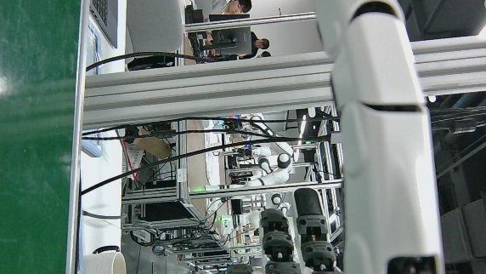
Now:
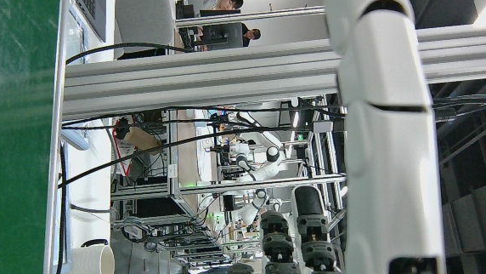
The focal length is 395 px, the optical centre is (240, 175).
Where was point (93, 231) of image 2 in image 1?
[104, 238]
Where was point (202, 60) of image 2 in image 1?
[219, 71]
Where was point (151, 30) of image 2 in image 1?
[161, 35]
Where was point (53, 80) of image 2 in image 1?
[74, 94]
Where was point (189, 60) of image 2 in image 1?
[206, 71]
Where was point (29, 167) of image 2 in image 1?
[51, 183]
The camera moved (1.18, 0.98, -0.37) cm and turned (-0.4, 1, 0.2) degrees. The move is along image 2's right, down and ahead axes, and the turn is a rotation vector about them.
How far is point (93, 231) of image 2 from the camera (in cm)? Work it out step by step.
In image 1: (104, 238)
Lens distortion: small
Corrected for the turn = (104, 238) rotated by (0.4, -1, -0.2) degrees = (97, 236)
Shift in y = 236 − 231 = 5 px, too small to triangulate
Depth ≈ 101.5 cm
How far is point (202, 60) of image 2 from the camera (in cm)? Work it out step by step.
In image 1: (219, 71)
Lens distortion: small
Corrected for the turn = (219, 71) rotated by (0.4, -1, -0.2) degrees = (212, 68)
Shift in x = 212 − 202 = 10 px
Pixels from centre = 212 − 240 = -28 px
Depth = (focal length × move right − pixels from centre × move ahead) / shift = (395 × 1.18 − (-28) × (-0.37)) / 10 = (466.1 − 10.36) / 10 = 455.74 / 10 = 45.6 cm
